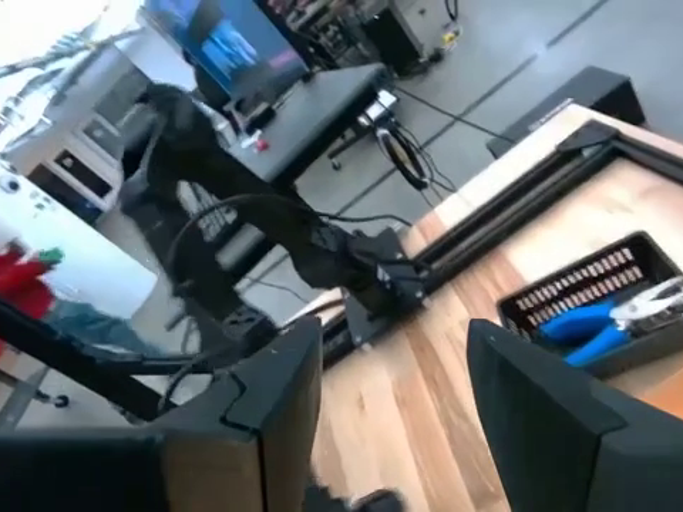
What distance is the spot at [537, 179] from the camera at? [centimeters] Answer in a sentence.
From the look of it, the spot at [537, 179] is 62.9cm from the camera.
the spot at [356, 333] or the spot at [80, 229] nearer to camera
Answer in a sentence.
From the camera's viewpoint, the closer of the spot at [356, 333] and the spot at [80, 229] is the spot at [356, 333].
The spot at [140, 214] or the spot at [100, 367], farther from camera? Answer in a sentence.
Between the spot at [140, 214] and the spot at [100, 367], the greater distance from the camera belongs to the spot at [100, 367].
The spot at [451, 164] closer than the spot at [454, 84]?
yes
